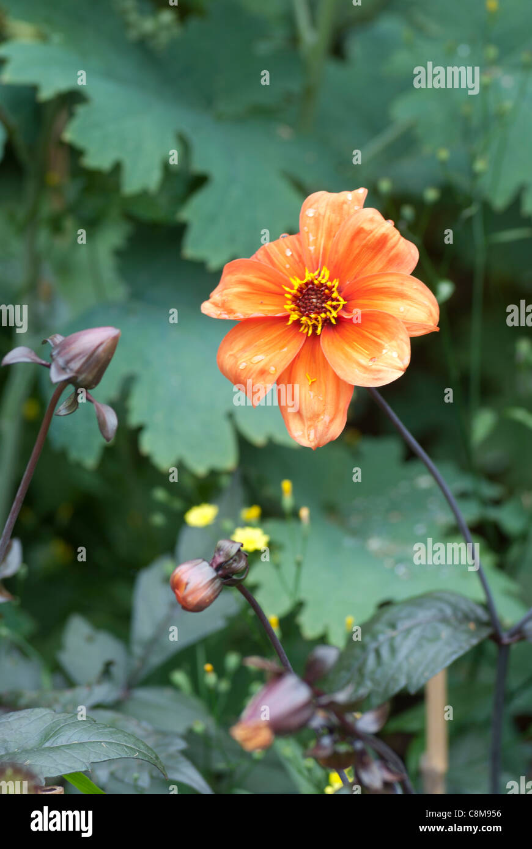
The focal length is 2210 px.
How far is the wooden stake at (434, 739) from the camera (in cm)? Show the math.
Endpoints: (439, 672), (433, 793)
Real size: about 5.8 cm
Size in pixels = sqrt((439 - 433)^2 + (793 - 672)^2) = 121 px
Depth = focal length * real size / size in pixels = 2210 * 5.8 / 121 = 105.9 cm
